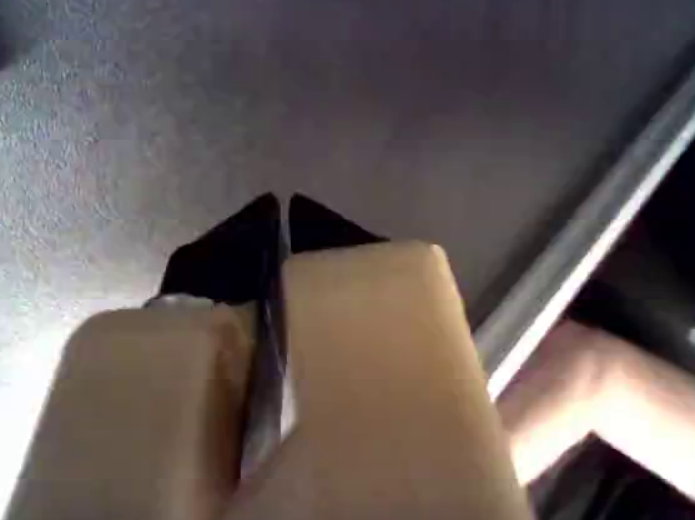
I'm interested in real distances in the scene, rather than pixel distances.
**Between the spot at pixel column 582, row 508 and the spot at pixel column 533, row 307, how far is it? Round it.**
31 cm

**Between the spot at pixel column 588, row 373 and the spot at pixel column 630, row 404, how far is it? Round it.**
5 cm

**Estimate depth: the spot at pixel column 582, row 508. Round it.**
64 cm

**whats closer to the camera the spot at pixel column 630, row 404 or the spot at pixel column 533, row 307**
the spot at pixel column 533, row 307

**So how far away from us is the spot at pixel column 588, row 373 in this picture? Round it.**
57 cm

